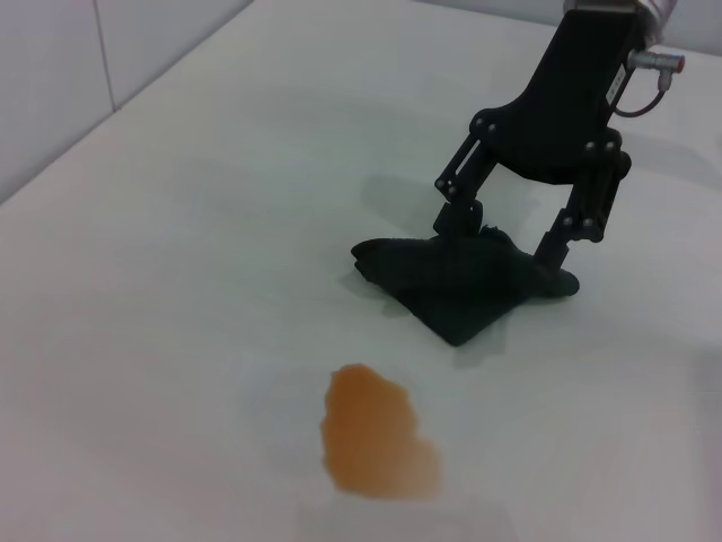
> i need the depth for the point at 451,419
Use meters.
0.399
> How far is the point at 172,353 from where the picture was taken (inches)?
16.5
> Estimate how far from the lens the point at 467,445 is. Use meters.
0.386
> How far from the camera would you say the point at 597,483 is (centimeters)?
37.5
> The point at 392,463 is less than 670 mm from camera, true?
Yes.
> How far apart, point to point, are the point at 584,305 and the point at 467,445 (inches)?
6.0
